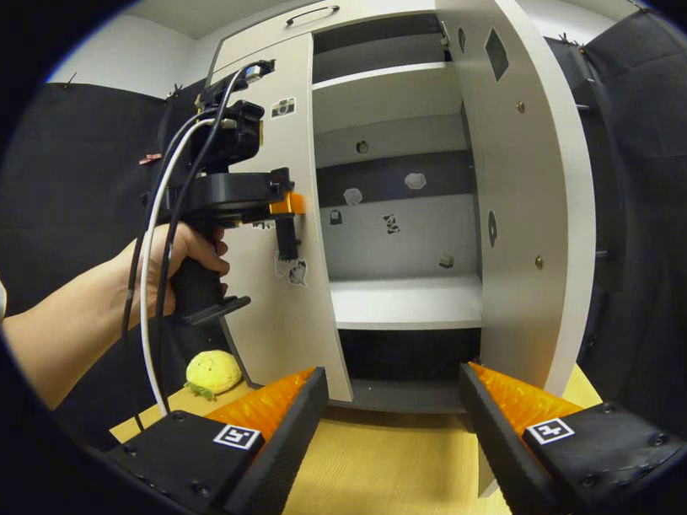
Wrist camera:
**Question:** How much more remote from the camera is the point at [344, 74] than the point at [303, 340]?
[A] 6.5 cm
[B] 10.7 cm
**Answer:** B

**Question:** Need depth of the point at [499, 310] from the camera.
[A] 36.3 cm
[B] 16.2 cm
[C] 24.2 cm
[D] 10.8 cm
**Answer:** C

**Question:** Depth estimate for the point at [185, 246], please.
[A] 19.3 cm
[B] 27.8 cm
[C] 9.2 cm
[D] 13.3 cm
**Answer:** A

